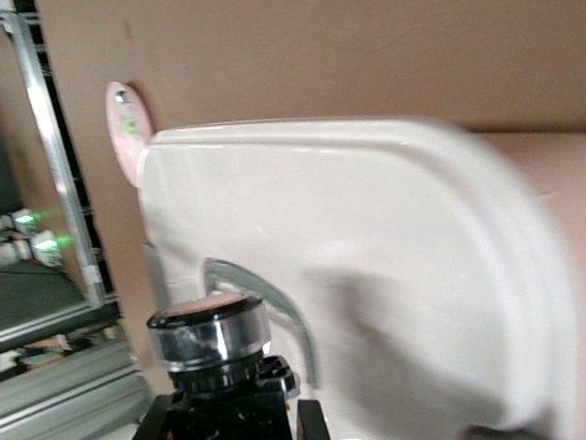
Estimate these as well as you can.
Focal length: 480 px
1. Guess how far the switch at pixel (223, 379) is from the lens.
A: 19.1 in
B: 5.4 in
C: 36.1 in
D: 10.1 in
B
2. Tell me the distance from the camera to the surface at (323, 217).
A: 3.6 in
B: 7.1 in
B
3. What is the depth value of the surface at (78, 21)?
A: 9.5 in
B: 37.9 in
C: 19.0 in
B
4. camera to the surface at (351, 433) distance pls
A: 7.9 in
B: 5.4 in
A
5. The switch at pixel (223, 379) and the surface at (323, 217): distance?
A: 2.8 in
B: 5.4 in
A
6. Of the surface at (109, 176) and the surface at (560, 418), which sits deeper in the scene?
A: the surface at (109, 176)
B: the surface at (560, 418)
A
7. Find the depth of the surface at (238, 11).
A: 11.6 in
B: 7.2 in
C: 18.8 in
C
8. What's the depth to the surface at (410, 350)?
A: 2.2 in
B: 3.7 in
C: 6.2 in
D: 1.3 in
C
